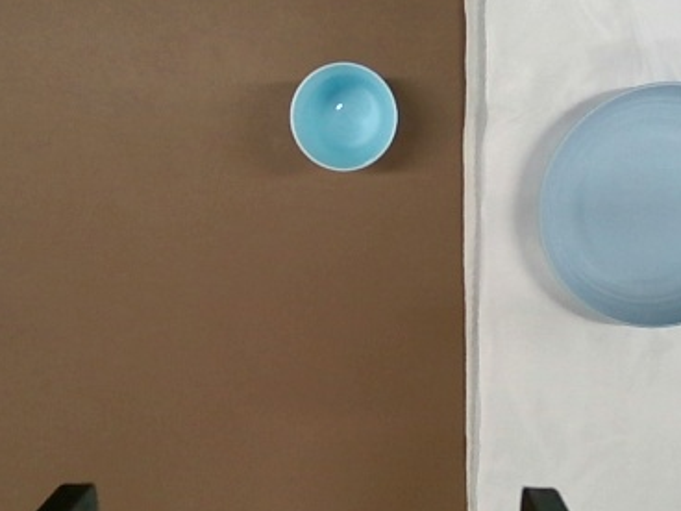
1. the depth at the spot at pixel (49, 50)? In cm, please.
59.5
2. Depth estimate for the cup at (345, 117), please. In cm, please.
58.5
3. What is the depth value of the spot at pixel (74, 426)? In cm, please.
65.3
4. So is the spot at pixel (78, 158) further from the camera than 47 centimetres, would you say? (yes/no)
Yes
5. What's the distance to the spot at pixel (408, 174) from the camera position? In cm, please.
59.8
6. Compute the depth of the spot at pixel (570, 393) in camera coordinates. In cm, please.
62.1
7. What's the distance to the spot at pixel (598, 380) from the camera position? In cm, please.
61.7
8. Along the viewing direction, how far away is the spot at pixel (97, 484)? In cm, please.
66.2
